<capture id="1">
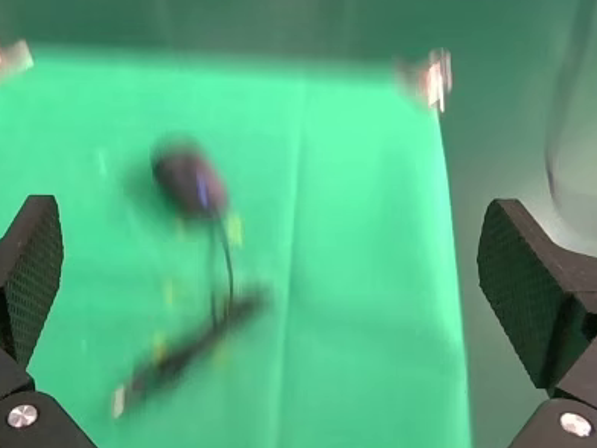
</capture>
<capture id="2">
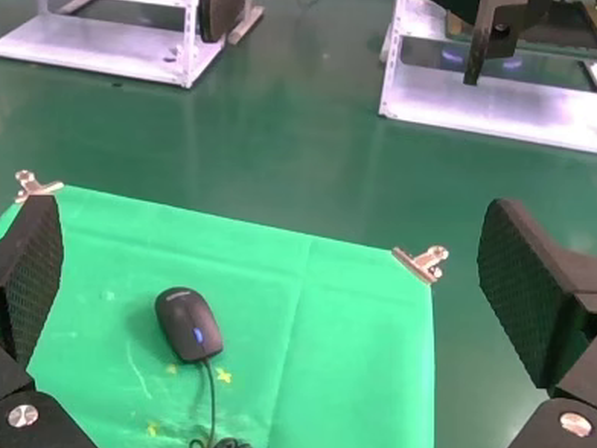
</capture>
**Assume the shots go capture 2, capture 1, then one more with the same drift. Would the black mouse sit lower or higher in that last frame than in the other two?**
Higher.

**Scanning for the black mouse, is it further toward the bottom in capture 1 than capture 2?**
No.

